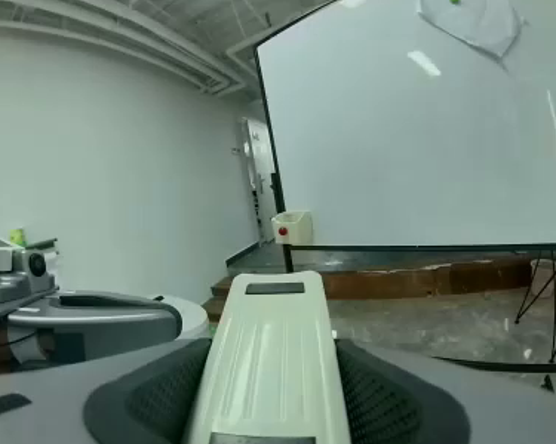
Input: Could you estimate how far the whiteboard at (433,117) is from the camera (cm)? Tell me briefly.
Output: Looking through the camera, the whiteboard at (433,117) is about 54.7 cm away.
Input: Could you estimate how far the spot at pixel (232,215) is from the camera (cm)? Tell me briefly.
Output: Looking through the camera, the spot at pixel (232,215) is about 293.8 cm away.
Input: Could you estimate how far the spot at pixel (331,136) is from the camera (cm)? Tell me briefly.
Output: Looking through the camera, the spot at pixel (331,136) is about 75.1 cm away.
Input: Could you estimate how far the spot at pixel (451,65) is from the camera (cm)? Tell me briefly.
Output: Looking through the camera, the spot at pixel (451,65) is about 47.7 cm away.
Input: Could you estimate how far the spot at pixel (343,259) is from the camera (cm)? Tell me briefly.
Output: Looking through the camera, the spot at pixel (343,259) is about 225.2 cm away.
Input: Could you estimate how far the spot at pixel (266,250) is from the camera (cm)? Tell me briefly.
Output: Looking through the camera, the spot at pixel (266,250) is about 323.1 cm away.
